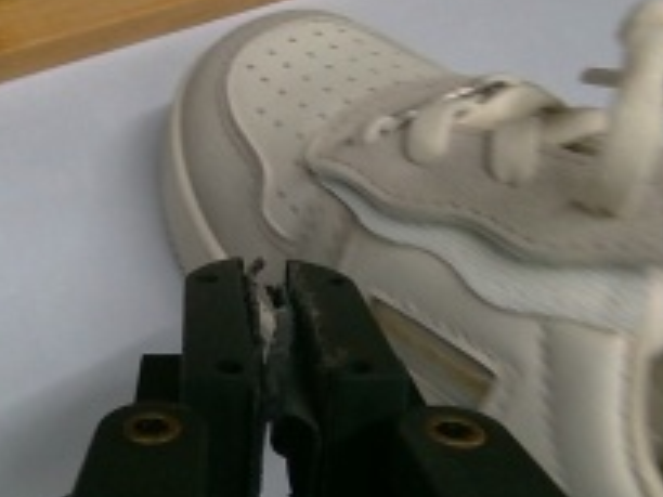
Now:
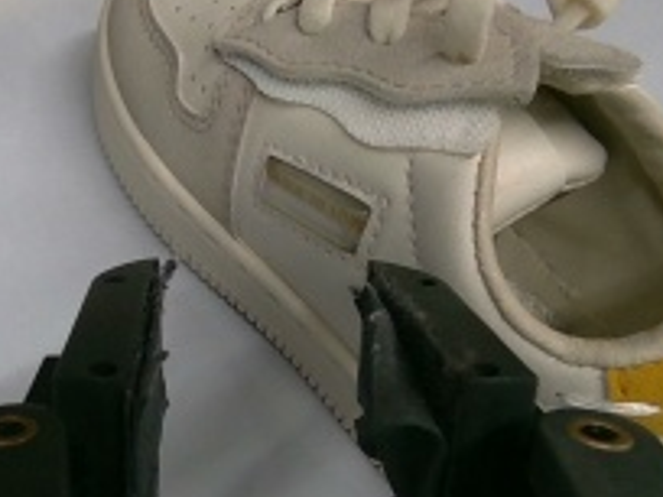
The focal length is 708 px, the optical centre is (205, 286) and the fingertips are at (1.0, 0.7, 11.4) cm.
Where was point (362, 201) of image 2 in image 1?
[485, 365]
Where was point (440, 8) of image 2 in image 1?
[567, 140]
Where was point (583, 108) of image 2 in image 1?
out of view
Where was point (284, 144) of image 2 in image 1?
[390, 287]
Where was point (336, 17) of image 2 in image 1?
[451, 147]
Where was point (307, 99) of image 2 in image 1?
[418, 240]
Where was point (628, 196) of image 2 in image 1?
out of view
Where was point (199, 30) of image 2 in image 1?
[287, 140]
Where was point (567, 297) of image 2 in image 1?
out of view
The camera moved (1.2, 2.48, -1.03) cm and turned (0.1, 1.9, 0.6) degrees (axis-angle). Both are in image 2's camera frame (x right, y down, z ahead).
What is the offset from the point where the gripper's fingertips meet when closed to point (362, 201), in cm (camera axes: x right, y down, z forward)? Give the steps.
Same point in image 1: (485, 365)
Lens distortion: small
Corrected for the turn = (485, 365) rotated by (-0.1, -1.9, -0.6) degrees = (459, 362)
Disparity in y = 362 − 201 = 161 px
Pixels from centre = 362 − 286 = 76 px
Depth = (focal length × move down − pixels from centre × move ahead) ÷ disparity = (708 × 2.48 − 76 × (-1.03)) ÷ 161 = (1755.84 − (-78.28)) ÷ 161 = 1834.12 ÷ 161 = 11.4 cm
Right of the camera = (x − centre x) × depth ÷ focal length = (362 − 205) × 11.4 ÷ 708 = 2.5 cm
Down from the camera = (y − centre y) × depth ÷ focal length = (201 − 286) × 11.4 ÷ 708 = -1.4 cm
Offset = (right, down, depth) − fingertips = (2.5, -1.4, 11.4) − (1.0, 0.7, 11.4) = (1.5, -2.1, 0.0) cm
Between the fingers? no
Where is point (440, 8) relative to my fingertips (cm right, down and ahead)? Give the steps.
Same point in image 1: (567, 140)
Lens distortion: small
Corrected for the turn = (567, 140) rotated by (-0.1, -1.9, -0.6) degrees = (536, 140)
Disparity in y = 140 − 8 = 132 px
Pixels from centre = 140 − 286 = -146 px
Depth = (focal length × move down − pixels from centre × move ahead) ÷ disparity = (708 × 2.48 − (-146) × (-1.03)) ÷ 132 = (1755.84 − 150.38) ÷ 132 = 1605.46 ÷ 132 = 12.2 cm
Right of the camera = (x − centre x) × depth ÷ focal length = (440 − 205) × 12.2 ÷ 708 = 4.0 cm
Down from the camera = (y − centre y) × depth ÷ focal length = (8 − 286) × 12.2 ÷ 708 = -4.8 cm
Offset = (right, down, depth) − fingertips = (4.0, -4.8, 12.2) − (1.0, 0.7, 11.4) = (3.0, -5.5, 0.8) cm
Between the fingers? no
